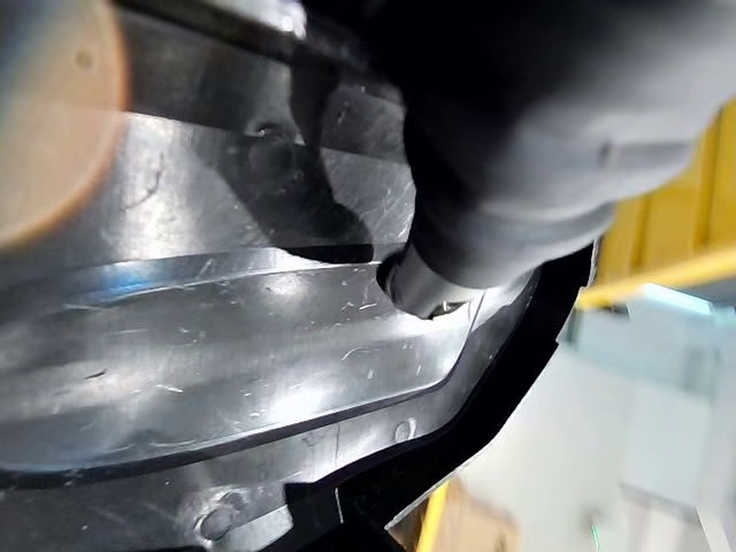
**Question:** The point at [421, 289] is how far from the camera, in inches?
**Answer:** 4.2in

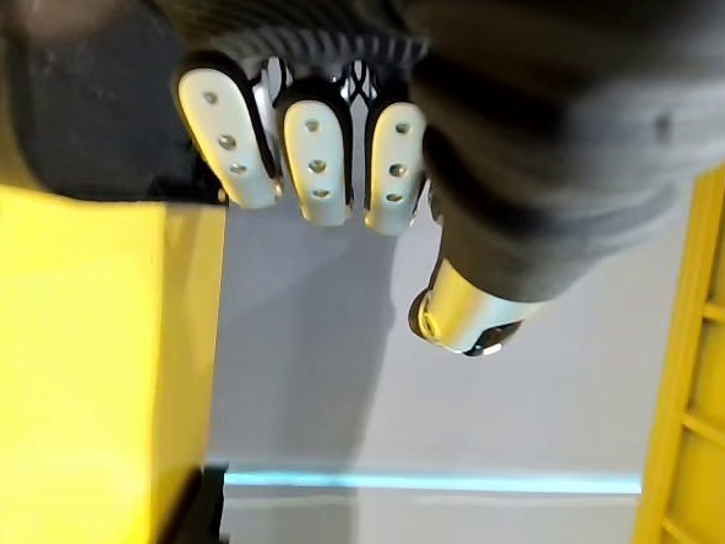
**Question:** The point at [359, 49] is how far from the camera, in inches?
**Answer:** 2.8in

